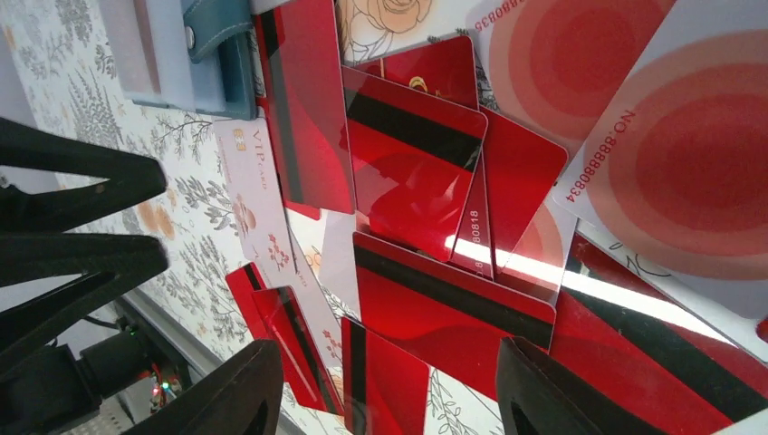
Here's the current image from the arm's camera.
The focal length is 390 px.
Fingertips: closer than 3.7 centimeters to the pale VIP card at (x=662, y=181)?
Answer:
Nope.
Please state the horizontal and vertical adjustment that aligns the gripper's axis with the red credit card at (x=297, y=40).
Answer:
4.1 centimeters left; 7.0 centimeters up.
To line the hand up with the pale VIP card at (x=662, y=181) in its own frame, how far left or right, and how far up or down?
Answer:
6.5 centimeters right; 4.0 centimeters up.
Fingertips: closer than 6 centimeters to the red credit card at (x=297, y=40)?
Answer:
Nope.
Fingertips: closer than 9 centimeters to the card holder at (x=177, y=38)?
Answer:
Nope.
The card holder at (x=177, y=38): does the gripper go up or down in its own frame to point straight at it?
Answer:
Up.
